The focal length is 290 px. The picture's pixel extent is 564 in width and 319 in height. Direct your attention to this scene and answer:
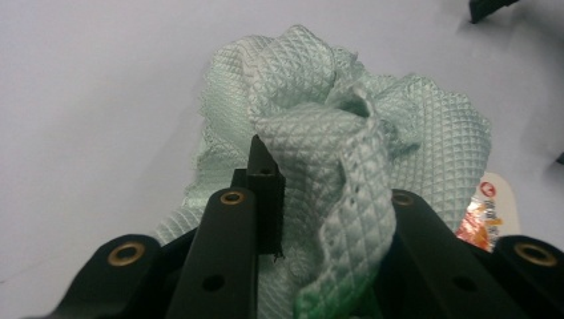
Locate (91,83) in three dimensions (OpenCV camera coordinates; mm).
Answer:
(-93, -38, 140)

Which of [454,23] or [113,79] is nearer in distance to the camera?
[113,79]

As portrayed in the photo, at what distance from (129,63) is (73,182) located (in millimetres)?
65

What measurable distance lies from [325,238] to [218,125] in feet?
0.214

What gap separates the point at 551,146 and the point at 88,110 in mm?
230

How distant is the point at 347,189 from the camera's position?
0.066m

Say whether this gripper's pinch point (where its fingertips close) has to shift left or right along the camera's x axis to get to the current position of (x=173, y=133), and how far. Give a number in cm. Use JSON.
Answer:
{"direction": "left", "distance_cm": 6.0}

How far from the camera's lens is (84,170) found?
4.86 inches

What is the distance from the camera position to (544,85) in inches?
6.41

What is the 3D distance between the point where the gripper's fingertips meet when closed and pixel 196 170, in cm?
4.8

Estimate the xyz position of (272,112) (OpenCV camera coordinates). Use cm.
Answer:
(-0.3, -1.5, 8.9)

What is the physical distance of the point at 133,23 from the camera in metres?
0.156

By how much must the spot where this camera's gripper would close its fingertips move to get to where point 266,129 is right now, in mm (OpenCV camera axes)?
(-14, -11, -29)

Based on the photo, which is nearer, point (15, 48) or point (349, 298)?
point (349, 298)

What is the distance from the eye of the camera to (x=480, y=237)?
11.3 centimetres

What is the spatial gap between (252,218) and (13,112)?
137 mm

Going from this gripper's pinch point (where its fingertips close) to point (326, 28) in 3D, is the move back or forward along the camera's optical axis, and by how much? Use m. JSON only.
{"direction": "forward", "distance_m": 0.054}

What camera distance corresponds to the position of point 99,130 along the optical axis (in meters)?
0.131

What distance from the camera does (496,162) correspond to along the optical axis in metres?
0.141

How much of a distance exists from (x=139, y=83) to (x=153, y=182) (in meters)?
0.054

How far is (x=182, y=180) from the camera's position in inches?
4.92

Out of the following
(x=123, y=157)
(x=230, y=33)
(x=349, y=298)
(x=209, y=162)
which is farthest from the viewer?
(x=230, y=33)

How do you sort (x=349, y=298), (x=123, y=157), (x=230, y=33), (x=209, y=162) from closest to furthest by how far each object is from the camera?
(x=349, y=298) < (x=209, y=162) < (x=123, y=157) < (x=230, y=33)

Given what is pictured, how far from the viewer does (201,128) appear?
0.135 meters

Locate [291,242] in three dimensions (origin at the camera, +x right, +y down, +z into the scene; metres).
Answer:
(0.003, 0.025, 0.086)

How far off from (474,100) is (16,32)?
24.3 centimetres

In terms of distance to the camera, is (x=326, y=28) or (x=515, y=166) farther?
(x=326, y=28)
